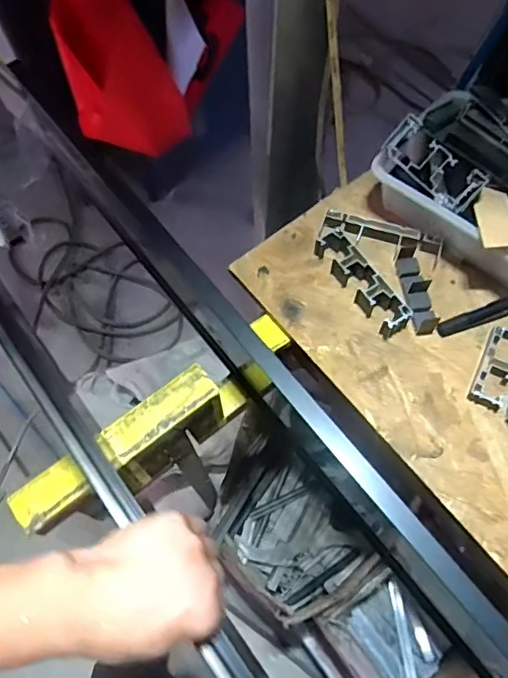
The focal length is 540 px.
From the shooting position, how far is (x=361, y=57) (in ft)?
6.829

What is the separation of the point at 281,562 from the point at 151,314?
2.956 ft

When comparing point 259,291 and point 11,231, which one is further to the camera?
point 11,231

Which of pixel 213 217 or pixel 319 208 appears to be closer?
pixel 319 208

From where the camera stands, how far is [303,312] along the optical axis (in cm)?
61.2

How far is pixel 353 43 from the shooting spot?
2.145 meters

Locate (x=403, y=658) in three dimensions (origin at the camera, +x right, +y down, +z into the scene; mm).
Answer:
(265, 566, 954)

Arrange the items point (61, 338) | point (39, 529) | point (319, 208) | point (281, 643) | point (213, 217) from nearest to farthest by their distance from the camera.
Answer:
point (39, 529) → point (319, 208) → point (281, 643) → point (61, 338) → point (213, 217)

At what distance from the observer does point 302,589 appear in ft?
3.349

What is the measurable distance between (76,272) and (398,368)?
140.2 centimetres

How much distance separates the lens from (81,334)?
1.667m

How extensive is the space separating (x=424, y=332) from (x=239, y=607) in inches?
38.74

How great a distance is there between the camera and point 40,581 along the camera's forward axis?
1.092ft

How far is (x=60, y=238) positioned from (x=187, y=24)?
82.2 cm

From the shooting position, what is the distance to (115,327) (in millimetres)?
1682

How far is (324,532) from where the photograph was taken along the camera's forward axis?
1.079 m

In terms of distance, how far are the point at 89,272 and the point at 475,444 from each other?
146.5 centimetres

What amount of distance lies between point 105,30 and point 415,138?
31.11 inches

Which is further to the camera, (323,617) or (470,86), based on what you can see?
(323,617)

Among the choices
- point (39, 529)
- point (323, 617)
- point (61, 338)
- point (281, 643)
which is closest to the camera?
point (39, 529)

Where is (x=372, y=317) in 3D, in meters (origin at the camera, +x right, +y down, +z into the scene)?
(0.133, -0.024, 0.607)

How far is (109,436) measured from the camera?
1.856ft

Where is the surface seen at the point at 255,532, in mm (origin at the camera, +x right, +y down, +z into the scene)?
(2, 382, 1061)
